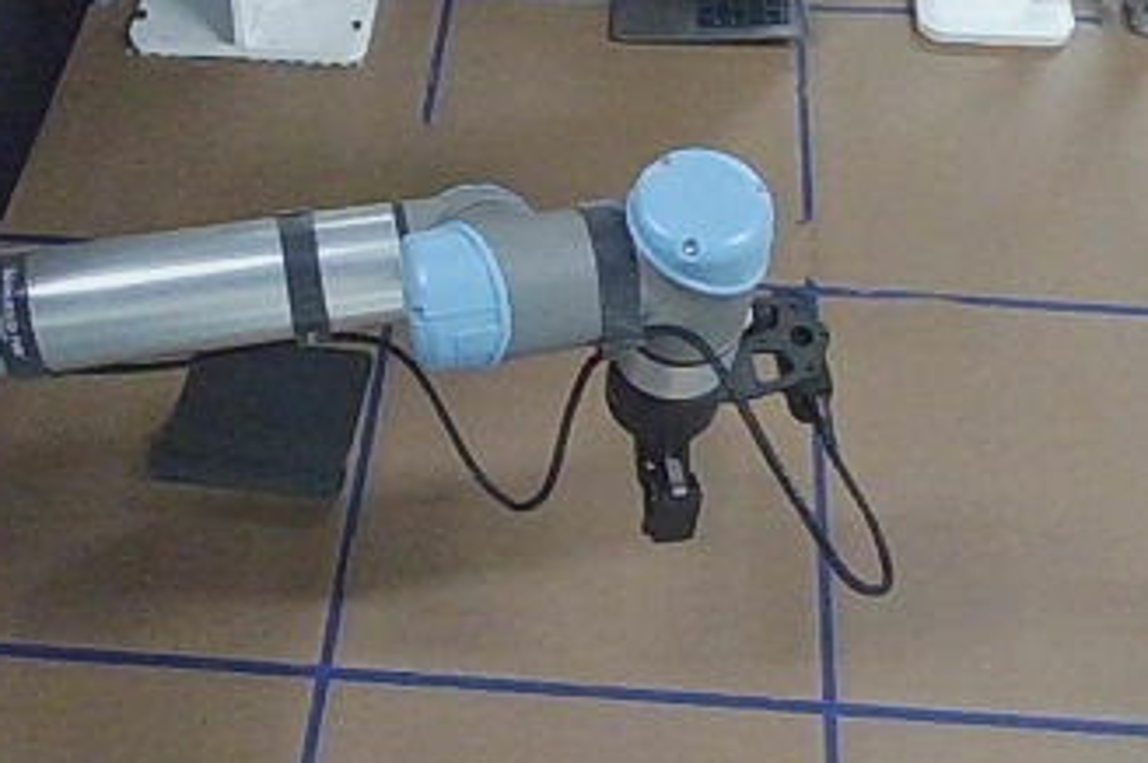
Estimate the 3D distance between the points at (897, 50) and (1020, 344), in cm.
39.3
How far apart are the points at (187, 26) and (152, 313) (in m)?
0.767
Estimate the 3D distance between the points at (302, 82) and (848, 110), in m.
0.587
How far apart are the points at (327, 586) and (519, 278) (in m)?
0.508
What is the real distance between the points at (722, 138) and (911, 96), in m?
0.216
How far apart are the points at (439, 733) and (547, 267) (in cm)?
49.5
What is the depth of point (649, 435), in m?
0.809
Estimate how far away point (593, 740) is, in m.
0.992
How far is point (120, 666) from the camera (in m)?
1.028
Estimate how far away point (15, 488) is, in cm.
111.8
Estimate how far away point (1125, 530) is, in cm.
109.3
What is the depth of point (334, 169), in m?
1.323
